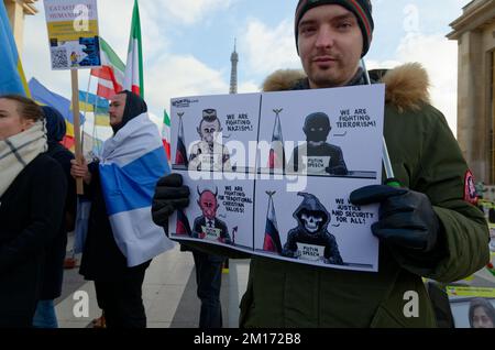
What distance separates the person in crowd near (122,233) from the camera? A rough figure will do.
Approximately 3.3 m.
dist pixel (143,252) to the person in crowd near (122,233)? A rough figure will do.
The distance is about 0.2 m.
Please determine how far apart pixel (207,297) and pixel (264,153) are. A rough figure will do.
2.2 m or so.
